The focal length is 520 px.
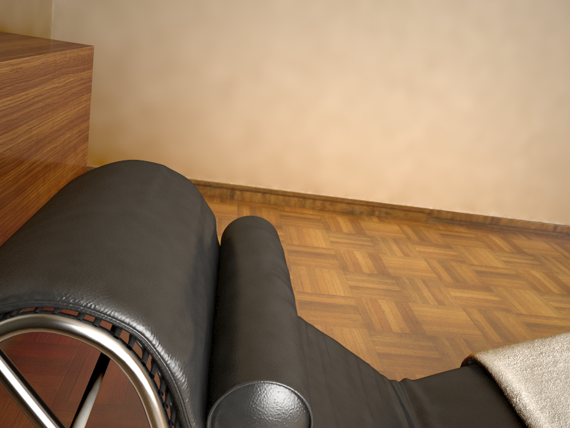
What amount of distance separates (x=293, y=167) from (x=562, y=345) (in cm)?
224

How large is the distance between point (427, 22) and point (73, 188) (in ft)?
8.98

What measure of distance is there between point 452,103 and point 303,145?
98 cm

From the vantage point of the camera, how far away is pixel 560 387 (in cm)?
117

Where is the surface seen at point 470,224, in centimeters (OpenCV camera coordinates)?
(127, 7, 360)

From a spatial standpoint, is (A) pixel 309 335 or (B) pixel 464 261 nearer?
(A) pixel 309 335

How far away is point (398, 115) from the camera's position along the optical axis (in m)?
3.29

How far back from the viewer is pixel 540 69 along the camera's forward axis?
3268 mm

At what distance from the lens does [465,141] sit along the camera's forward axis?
11.1 ft

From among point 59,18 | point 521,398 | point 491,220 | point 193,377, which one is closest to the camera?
point 193,377

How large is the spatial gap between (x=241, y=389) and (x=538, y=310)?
232 centimetres

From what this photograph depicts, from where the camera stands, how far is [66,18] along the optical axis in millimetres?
2920

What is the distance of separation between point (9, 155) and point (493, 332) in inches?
77.9

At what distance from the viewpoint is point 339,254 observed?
282 cm

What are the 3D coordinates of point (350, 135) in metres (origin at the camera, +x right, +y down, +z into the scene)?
(0.41, -0.50, 3.31)

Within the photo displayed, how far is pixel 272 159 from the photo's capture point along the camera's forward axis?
10.9 ft

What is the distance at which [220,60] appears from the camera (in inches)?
121

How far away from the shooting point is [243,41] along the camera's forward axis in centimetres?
305

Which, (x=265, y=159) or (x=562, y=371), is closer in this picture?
(x=562, y=371)

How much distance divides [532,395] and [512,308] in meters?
1.48

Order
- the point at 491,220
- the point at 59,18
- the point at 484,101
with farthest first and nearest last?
the point at 491,220
the point at 484,101
the point at 59,18

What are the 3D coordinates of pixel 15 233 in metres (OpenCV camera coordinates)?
(-0.40, 0.03, 0.79)
